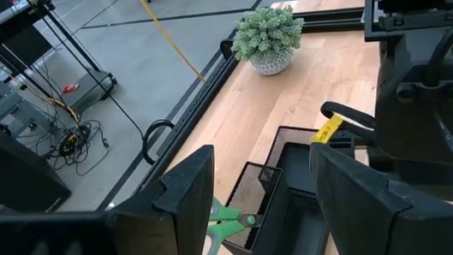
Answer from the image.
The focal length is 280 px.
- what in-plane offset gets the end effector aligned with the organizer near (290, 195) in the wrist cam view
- Right 2.6 in, then down 7.7 in.
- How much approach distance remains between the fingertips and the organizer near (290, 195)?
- Around 8.7 in.
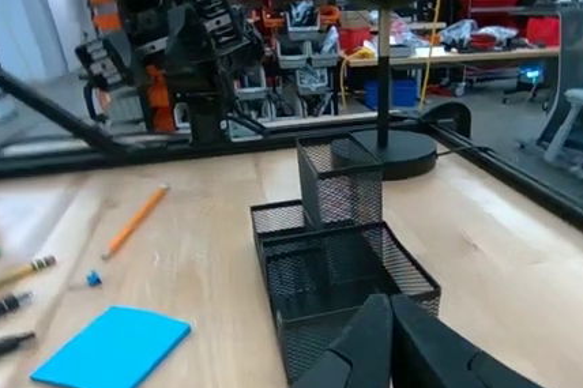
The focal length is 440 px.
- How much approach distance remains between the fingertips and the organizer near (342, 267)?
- Around 9.5 in.
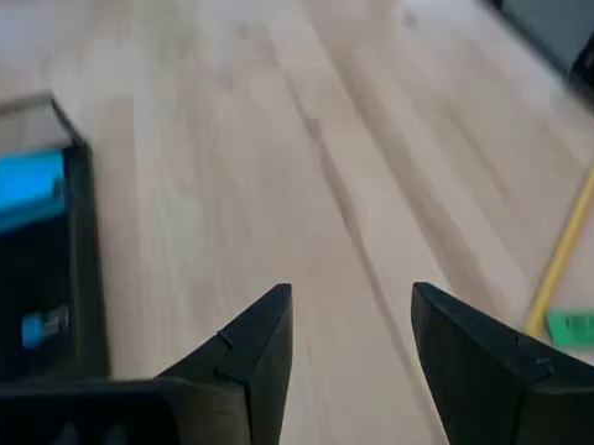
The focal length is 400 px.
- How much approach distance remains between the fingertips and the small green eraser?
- Around 3.9 in.
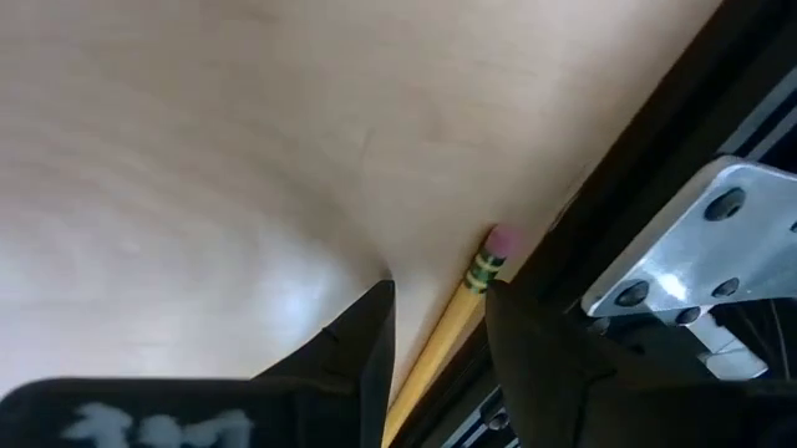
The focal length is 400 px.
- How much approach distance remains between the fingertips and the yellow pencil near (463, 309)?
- Around 0.3 in.
